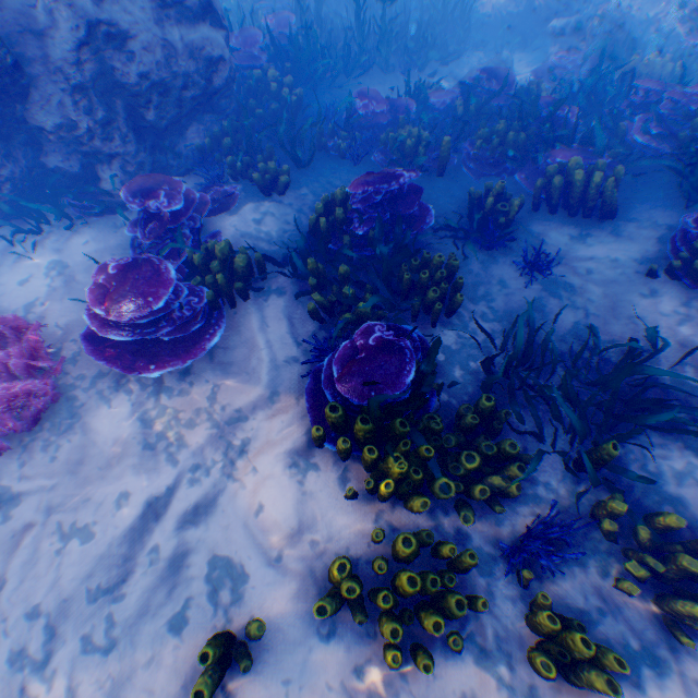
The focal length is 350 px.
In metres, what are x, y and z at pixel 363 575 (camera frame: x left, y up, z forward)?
(-0.14, -2.08, 3.21)

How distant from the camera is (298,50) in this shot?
25.8 feet

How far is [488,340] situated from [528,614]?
2.89 metres

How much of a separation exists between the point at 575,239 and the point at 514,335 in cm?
217

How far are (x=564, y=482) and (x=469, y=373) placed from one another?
1502 millimetres

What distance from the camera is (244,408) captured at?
411 cm

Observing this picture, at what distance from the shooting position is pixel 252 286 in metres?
5.20

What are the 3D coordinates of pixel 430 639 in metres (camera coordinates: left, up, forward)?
(-0.69, -2.46, 2.95)

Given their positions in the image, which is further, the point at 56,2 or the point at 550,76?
the point at 550,76

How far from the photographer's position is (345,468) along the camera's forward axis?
147 inches

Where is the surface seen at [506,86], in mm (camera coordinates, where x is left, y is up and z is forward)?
(-3697, 6153, 8188)

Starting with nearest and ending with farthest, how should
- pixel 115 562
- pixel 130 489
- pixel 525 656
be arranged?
pixel 525 656 < pixel 115 562 < pixel 130 489

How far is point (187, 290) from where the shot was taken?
4.23 meters

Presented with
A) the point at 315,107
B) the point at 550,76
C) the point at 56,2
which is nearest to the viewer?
the point at 56,2

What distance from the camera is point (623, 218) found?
17.5ft

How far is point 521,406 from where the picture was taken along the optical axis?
4.13 m

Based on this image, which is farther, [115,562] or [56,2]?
[56,2]

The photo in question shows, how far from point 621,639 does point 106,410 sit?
18.0 ft

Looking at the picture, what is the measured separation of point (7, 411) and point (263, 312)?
2.98 meters

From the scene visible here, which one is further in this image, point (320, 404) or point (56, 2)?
point (56, 2)

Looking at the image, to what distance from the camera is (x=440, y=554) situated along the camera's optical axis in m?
2.97

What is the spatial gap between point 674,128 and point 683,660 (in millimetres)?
7339

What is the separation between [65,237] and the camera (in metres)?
5.85
